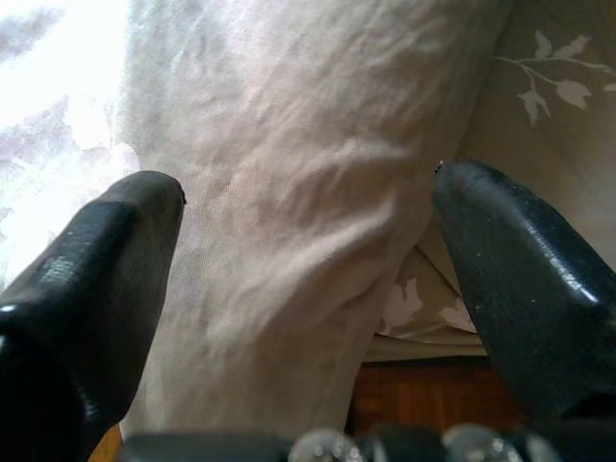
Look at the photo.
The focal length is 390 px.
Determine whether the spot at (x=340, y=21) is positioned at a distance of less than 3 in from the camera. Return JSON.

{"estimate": false}

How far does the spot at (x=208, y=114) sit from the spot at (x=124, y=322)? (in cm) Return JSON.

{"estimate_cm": 11.4}

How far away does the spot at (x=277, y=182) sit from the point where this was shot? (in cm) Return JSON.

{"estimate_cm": 15.9}

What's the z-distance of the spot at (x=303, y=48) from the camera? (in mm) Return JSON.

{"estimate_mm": 158}

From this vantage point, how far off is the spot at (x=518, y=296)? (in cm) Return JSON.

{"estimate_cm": 6.8}

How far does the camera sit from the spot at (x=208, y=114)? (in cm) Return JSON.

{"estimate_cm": 16.1}

